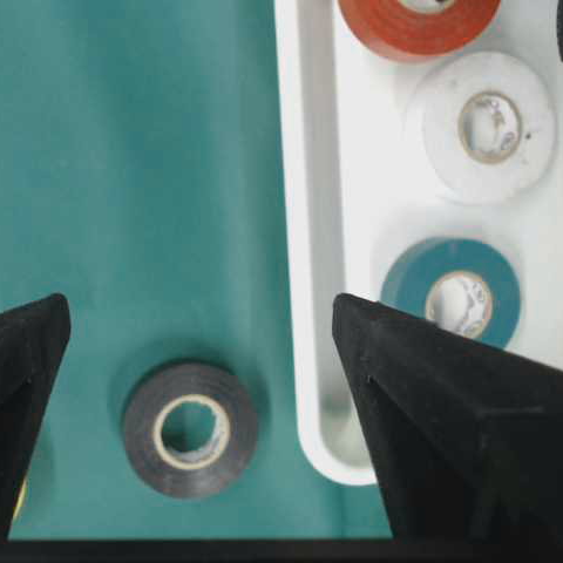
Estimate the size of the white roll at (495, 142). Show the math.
Real size ~ 7.2 cm
Endpoints: (458, 60), (518, 190)
Apparent size = sqrt((518 - 458)**2 + (190 - 60)**2) = 143 px
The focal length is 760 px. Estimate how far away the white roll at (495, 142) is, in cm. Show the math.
Depth = focal length * real size / apparent size = 760 * 7.2 / 143 = 38.3 cm
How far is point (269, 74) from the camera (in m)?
0.374
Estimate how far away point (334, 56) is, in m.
0.380
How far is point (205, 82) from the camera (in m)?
0.369
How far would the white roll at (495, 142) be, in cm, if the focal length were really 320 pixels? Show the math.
Depth = focal length * real size / apparent size = 320 * 7.2 / 143 = 16.1 cm
